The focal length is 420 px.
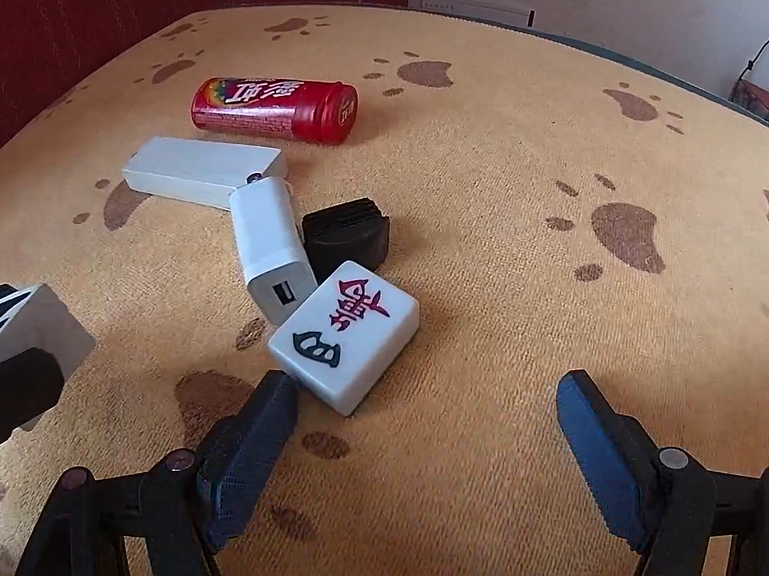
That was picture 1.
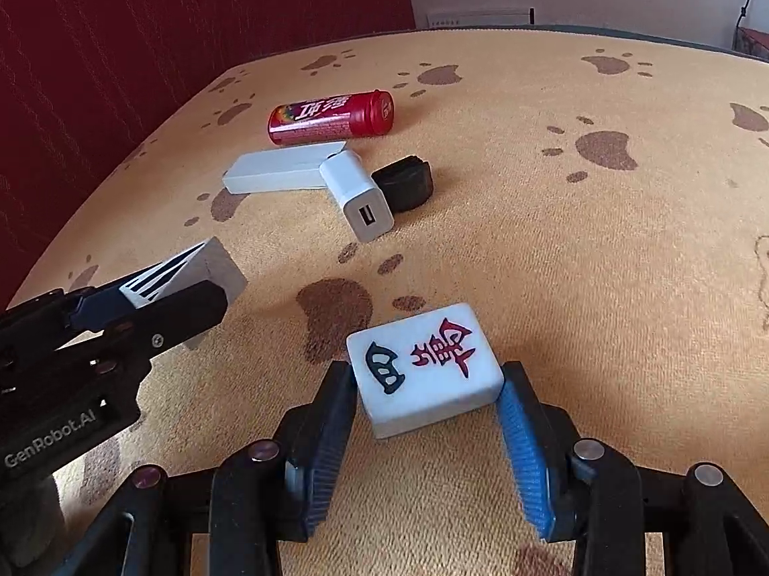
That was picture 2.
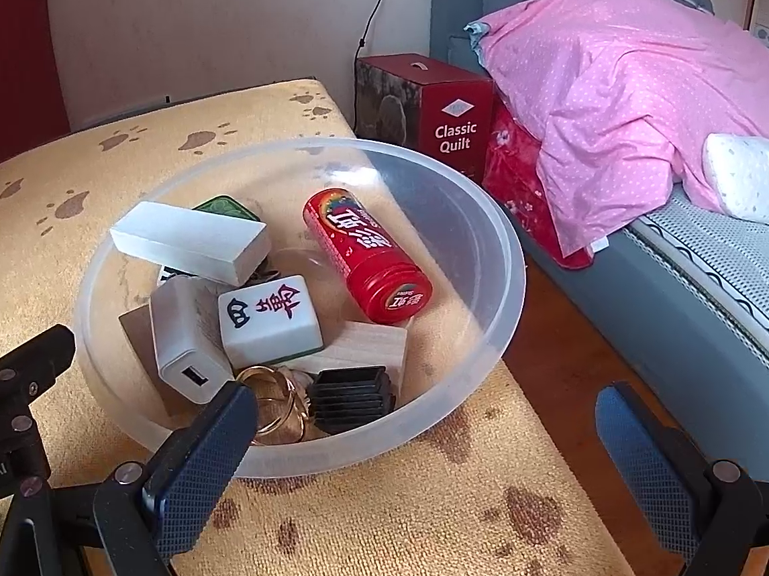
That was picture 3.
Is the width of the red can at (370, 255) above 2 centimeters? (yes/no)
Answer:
Yes.
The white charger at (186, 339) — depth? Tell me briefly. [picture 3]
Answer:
Estimated at 12.6 centimeters.
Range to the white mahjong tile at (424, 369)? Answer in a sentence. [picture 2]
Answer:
That's 11.1 centimeters.
